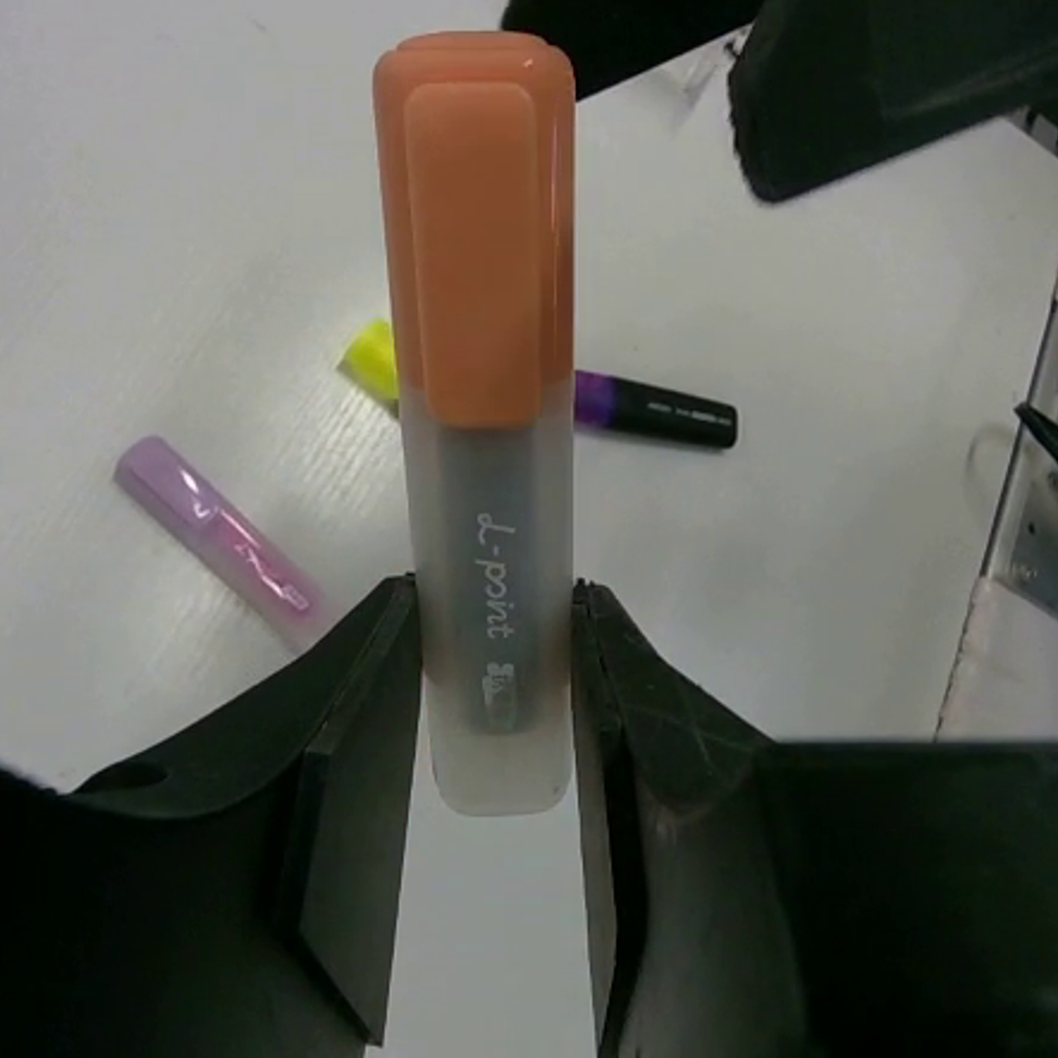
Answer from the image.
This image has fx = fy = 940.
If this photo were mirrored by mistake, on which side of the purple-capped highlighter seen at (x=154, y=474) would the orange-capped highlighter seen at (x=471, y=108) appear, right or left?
left

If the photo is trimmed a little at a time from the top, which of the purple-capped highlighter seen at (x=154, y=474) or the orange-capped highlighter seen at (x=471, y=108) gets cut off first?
the orange-capped highlighter

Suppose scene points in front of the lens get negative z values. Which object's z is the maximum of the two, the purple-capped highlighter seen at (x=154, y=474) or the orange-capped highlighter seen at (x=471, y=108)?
the orange-capped highlighter

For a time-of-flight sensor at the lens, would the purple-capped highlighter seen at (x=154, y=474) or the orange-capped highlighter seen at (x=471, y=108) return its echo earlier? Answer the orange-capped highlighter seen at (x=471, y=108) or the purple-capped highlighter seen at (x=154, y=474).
the orange-capped highlighter

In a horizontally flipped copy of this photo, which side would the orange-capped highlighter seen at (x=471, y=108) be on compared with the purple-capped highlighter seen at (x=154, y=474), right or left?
left

